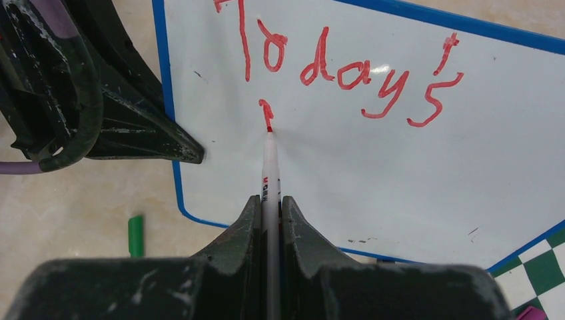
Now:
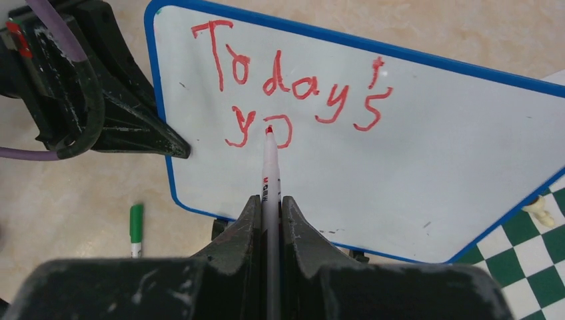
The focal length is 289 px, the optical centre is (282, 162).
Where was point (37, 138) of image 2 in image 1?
[13, 145]
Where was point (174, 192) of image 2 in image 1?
[181, 202]
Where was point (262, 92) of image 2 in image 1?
[299, 81]
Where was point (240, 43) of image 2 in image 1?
[277, 18]
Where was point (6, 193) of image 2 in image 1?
out of view
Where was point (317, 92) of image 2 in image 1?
[368, 80]
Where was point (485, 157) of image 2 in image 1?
[560, 155]
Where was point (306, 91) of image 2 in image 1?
[354, 79]
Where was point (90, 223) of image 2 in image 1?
[81, 238]
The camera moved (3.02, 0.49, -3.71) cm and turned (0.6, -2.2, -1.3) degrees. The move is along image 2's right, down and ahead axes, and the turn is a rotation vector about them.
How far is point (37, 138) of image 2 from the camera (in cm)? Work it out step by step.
In image 1: (13, 145)
Lens distortion: small
Corrected for the turn = (13, 145) rotated by (-0.6, 2.2, 1.3) degrees = (34, 143)
Shift in y = 143 - 138 = 5 px, too small to triangulate
Depth by eye ≈ 21.0 cm
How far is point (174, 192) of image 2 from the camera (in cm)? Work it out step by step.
In image 1: (181, 202)
Lens distortion: small
Corrected for the turn = (181, 202) rotated by (-0.6, 2.2, 1.3) degrees = (192, 202)
Shift in x = 192 - 174 = 18 px
Pixels from centre = 192 - 282 = -90 px
Depth = (focal length * move right - pixels from centre * move ahead) / shift = (289 * 3.02 - (-90) * (-3.71)) / 18 = (872.78 - 333.9) / 18 = 538.88 / 18 = 29.9 cm
